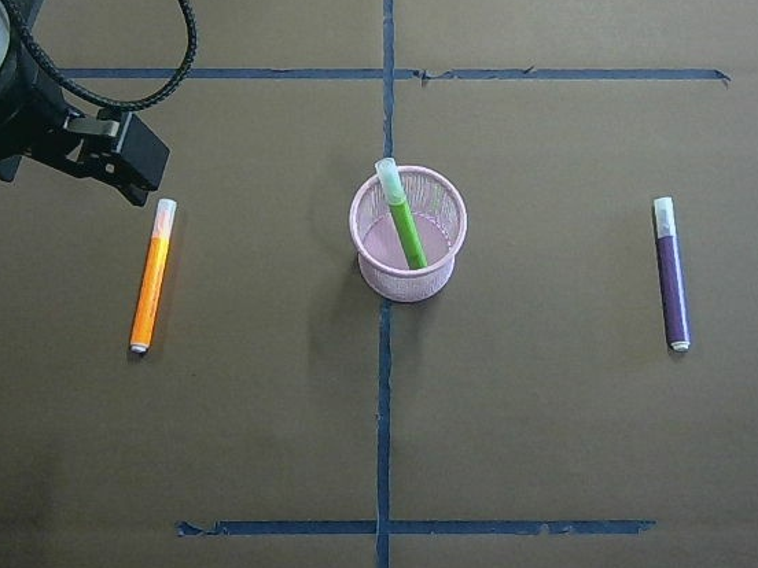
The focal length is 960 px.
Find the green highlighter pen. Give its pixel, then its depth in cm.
(387, 173), 75.4 cm
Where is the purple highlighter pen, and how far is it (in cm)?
(673, 283), 81.7 cm
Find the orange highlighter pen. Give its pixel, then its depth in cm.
(164, 218), 84.1 cm
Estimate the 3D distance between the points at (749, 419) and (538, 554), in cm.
20.6
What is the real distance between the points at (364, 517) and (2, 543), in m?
0.28
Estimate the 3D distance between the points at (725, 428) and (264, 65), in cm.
51.6
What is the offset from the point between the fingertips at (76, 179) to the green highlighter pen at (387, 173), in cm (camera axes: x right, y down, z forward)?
20.0, -0.6, 12.8
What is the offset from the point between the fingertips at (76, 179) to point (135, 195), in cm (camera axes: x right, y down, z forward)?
4.6, 1.1, -2.5
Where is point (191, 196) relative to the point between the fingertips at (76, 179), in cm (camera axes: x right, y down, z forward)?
2.3, 1.4, 23.1
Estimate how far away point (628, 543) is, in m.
0.76
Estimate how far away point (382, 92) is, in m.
0.89
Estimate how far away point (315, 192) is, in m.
0.86
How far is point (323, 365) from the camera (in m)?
0.80
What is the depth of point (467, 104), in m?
0.89
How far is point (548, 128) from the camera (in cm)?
88.0
